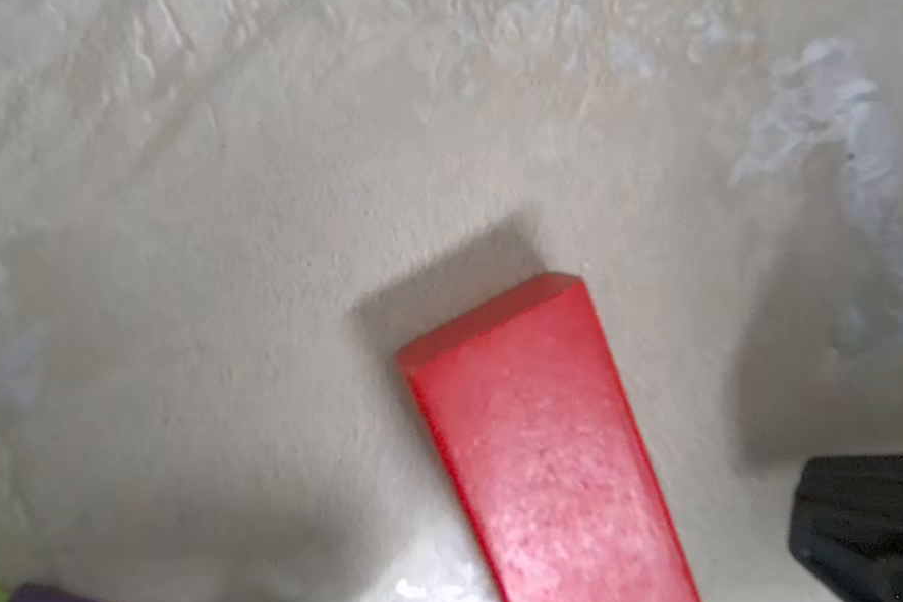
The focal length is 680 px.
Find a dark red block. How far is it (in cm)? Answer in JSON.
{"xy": [511, 376], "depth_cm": 10.0}
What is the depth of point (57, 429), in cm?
9.3
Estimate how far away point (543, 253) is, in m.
0.108
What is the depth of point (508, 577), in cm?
10.2
